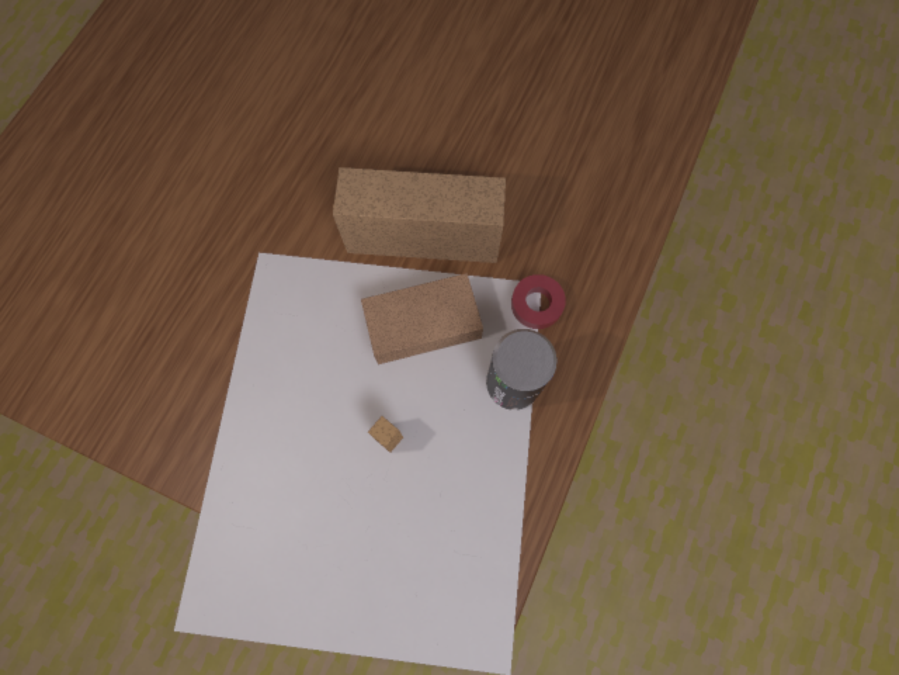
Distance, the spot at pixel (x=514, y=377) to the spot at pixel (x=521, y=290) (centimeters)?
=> 17.0
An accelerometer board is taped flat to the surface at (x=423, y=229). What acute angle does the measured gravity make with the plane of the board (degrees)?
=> 0
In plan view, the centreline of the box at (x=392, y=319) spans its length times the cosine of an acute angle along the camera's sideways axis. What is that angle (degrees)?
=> 15
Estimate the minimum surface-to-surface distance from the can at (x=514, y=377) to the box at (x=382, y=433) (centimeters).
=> 11.4
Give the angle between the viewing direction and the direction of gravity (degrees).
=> 17
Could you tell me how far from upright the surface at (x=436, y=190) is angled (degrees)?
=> 90
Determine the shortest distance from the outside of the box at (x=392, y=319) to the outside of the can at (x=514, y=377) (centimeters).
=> 3.5
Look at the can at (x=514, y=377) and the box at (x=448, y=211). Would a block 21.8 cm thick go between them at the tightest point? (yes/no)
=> no
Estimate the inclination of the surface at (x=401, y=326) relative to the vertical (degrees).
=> 90
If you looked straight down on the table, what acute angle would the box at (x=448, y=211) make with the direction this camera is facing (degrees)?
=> 85
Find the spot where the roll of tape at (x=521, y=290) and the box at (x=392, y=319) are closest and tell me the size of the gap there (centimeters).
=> 4.7
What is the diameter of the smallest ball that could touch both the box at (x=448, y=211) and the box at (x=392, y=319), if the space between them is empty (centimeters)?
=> 3.4
